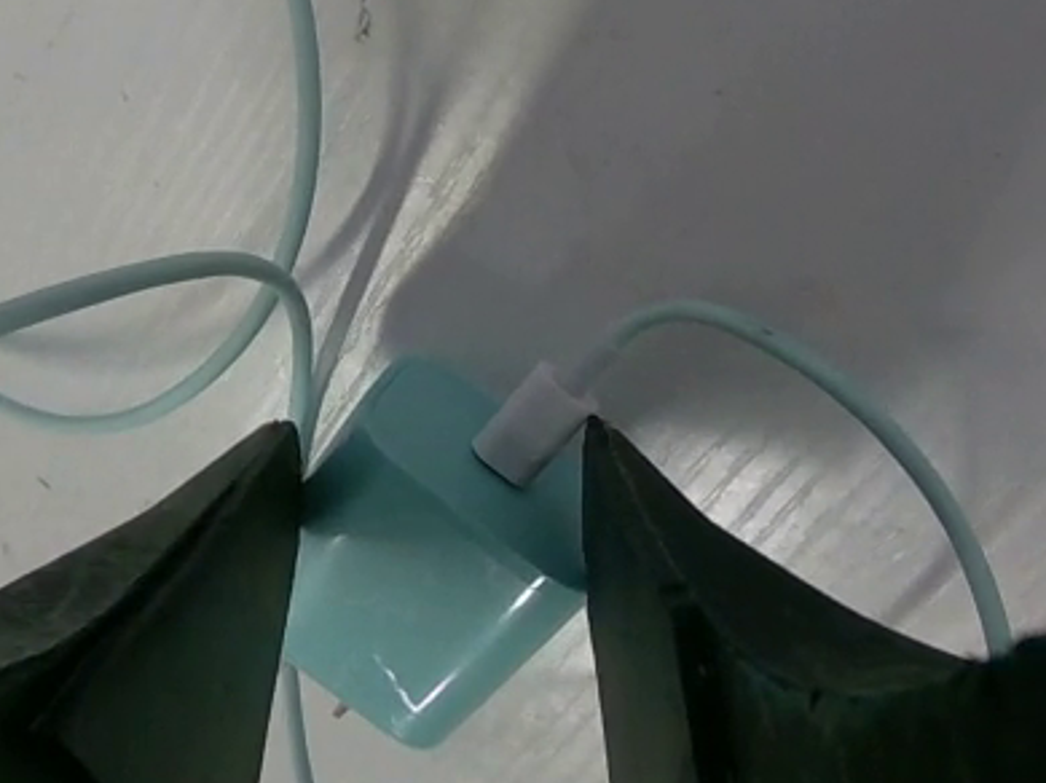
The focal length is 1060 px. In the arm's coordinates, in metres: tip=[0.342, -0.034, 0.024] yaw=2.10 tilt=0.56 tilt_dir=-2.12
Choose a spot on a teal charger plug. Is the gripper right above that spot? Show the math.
Teal charger plug: at (441, 569)
Going straight down, the gripper lands at: (439, 452)
Offset right in the image: about 0.005 m
Offset up in the image: about -0.009 m
Image right, in the arm's axes = (cos(yaw), sin(yaw)) = (cos(2.10), sin(2.10)) = (-0.505, 0.863)
Image up, in the arm's axes = (-sin(yaw), cos(yaw)) = (-0.863, -0.505)
Move = offset right * image right + offset up * image up = 0.005 * (-0.505, 0.863) + (-0.009) * (-0.863, -0.505) = (0.005, 0.009) m
Goal = tip + move = (0.342, -0.034) + (0.005, 0.009) = (0.347, -0.025) m
Distance to move = sqrt(0.005^2 + 0.009^2) = 0.010 m
Lined up (within 0.02 m)? 0.010 < 0.02, so yes
